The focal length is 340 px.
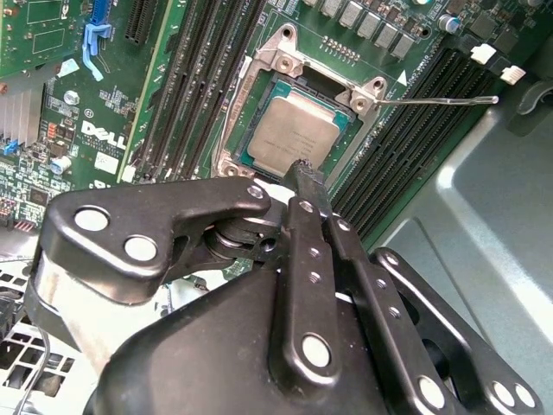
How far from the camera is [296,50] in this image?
17.5 cm

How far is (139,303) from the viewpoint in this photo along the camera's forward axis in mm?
69

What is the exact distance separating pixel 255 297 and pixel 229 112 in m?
0.137

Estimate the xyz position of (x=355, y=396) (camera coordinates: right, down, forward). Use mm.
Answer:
(16, 38, 67)

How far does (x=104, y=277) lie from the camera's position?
6.5 cm

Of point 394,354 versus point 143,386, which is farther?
point 394,354

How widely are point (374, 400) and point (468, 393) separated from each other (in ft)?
0.112

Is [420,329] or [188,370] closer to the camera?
[188,370]

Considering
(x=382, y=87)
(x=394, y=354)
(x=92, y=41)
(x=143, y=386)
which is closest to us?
(x=143, y=386)

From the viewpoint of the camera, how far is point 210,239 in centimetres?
11.1

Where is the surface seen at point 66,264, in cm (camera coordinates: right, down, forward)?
(-4.1, 1.2, 6.6)

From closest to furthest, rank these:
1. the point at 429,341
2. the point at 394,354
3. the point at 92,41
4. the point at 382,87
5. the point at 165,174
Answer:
the point at 394,354
the point at 429,341
the point at 92,41
the point at 382,87
the point at 165,174

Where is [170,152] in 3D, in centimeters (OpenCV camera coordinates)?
(-6.3, -3.1, 20.4)

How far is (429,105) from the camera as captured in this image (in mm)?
188

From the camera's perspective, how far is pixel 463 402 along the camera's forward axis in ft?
0.283

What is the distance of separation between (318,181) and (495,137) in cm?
11.1

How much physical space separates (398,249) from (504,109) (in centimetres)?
10.0

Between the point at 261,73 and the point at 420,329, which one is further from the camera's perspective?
the point at 261,73

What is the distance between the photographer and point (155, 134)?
0.648ft

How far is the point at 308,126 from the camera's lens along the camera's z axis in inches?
7.46

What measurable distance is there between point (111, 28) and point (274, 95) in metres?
0.089

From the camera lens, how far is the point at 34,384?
8.69 inches
